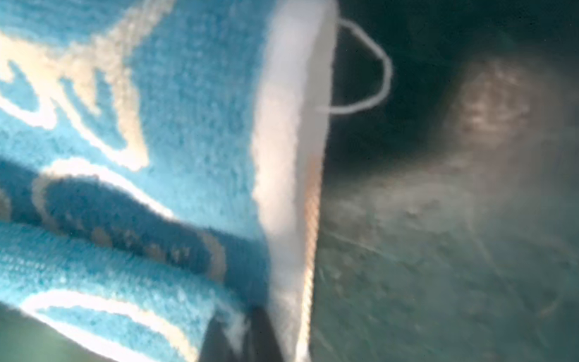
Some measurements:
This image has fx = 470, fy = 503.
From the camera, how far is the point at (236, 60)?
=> 6.4 cm.
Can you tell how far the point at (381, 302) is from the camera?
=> 12.3 cm.
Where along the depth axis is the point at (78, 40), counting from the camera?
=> 6.6 cm.
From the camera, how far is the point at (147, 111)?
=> 7.1 cm.
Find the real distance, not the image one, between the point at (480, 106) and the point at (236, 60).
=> 4.3 cm.
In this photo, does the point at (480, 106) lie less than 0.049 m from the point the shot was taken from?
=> No.
